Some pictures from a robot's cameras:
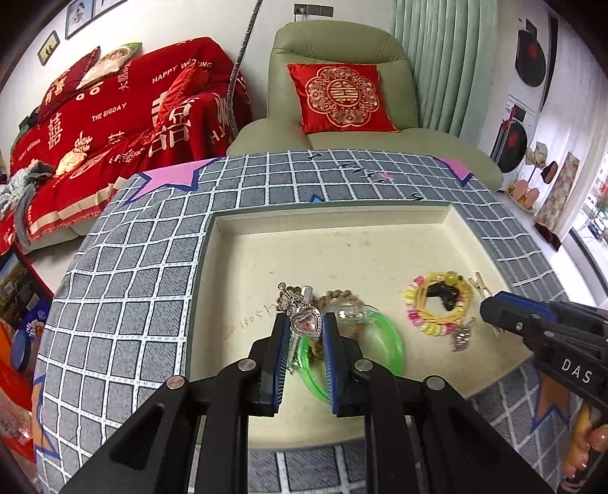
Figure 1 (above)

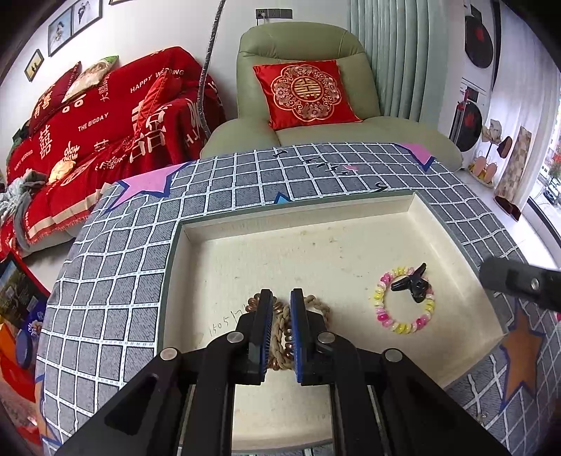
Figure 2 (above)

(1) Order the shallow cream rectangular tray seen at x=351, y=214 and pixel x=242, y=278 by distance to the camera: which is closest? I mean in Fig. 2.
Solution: Pixel x=242, y=278
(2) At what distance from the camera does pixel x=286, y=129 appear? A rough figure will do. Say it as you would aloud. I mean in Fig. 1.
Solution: Sixty-nine centimetres
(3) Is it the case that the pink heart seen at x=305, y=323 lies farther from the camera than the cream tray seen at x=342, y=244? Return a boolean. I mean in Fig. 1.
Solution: False
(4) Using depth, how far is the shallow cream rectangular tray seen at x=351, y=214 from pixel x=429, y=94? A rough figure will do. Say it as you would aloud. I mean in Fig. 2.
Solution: One hundred one centimetres
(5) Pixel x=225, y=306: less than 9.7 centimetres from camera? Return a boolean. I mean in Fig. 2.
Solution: False
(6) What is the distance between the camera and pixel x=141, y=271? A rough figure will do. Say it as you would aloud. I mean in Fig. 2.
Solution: Twenty-one centimetres
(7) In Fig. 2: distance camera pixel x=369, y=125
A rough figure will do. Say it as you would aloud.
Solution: Eighty-one centimetres
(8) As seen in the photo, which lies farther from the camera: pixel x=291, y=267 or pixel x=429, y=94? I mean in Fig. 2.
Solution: Pixel x=429, y=94
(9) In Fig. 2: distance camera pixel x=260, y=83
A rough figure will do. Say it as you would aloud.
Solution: Eighty-one centimetres
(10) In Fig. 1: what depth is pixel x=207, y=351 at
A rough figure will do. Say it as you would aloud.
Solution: Fifteen centimetres
